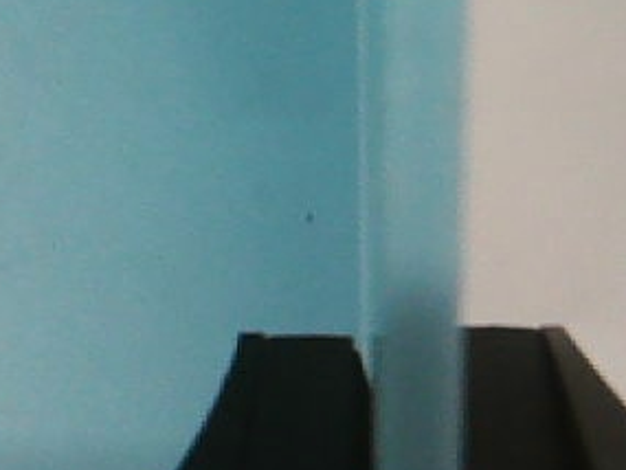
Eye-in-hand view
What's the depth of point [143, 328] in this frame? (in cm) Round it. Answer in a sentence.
Point [143, 328] has a depth from the camera of 22 centimeters.
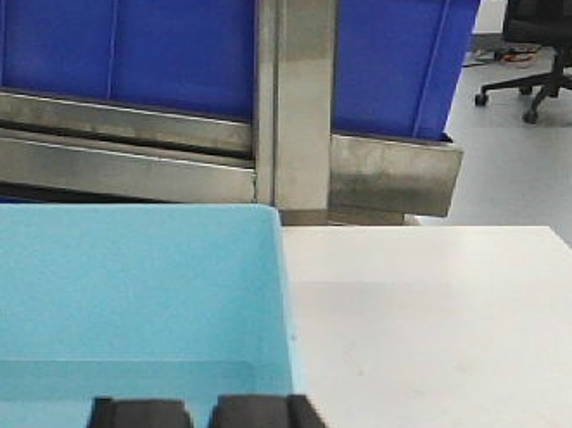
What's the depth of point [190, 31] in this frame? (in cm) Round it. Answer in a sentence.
Point [190, 31] has a depth from the camera of 74 centimeters.
